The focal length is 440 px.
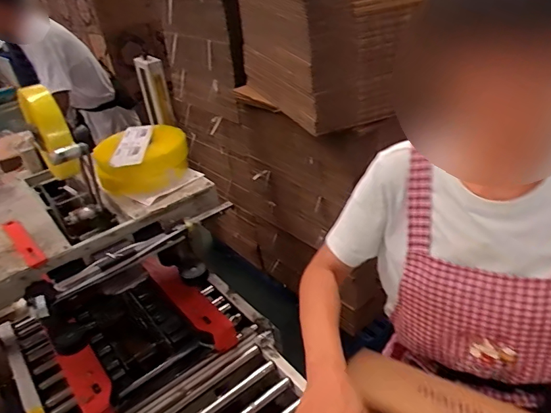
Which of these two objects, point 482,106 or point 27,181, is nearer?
point 482,106

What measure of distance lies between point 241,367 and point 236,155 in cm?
99.8

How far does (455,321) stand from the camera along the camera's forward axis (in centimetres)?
67.7

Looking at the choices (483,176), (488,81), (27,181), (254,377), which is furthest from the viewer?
(27,181)

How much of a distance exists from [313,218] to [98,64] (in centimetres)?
105.5

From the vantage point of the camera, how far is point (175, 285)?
4.290ft

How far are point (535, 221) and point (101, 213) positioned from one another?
103.6 centimetres

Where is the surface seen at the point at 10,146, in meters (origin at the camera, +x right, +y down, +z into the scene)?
(-1.280, -0.288, 2.146)

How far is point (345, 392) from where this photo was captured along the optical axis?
0.537m

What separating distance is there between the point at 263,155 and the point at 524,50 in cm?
134.8

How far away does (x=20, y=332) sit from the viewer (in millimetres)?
1460

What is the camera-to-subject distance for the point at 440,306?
0.680m

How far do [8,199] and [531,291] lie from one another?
134.0 cm

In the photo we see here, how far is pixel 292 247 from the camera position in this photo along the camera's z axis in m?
1.948

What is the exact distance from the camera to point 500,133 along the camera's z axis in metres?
0.566

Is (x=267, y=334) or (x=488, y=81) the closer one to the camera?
(x=488, y=81)

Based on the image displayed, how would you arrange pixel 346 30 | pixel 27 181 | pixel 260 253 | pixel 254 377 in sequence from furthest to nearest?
1. pixel 260 253
2. pixel 27 181
3. pixel 254 377
4. pixel 346 30

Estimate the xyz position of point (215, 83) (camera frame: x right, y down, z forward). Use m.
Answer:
(-0.260, -0.529, 1.916)

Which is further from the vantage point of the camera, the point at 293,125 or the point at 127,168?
the point at 293,125

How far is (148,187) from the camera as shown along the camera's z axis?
49.04 inches

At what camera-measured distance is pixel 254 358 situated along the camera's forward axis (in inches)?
53.10

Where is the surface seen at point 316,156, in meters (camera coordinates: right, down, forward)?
(0.142, -0.174, 1.538)

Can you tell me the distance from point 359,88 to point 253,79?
2.278ft
